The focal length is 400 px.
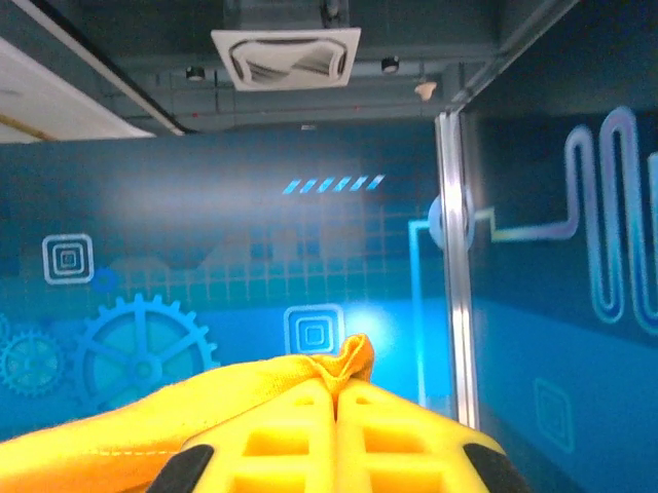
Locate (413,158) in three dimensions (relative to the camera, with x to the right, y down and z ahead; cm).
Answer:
(15.9, -17.6, 77.1)

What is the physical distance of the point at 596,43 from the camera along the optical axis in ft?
1.263

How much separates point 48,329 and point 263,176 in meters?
0.494

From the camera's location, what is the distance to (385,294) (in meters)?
0.771

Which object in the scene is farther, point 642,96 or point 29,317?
point 29,317

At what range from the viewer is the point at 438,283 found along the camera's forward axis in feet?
2.537

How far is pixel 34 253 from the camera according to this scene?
2.438 feet

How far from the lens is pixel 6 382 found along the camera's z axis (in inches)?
29.19

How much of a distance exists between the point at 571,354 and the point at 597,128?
0.814 ft

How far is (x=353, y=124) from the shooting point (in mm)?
768

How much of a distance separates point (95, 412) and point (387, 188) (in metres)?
0.696

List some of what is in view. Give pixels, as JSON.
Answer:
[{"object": "square ceiling vent", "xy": [286, 53]}]

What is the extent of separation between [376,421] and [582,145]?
17.67 inches

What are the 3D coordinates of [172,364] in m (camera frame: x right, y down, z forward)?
(-0.300, 0.215, 0.758)

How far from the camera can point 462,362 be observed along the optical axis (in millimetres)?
745

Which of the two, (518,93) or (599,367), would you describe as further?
(518,93)

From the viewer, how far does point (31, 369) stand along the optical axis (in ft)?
2.441

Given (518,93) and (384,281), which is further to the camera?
(384,281)
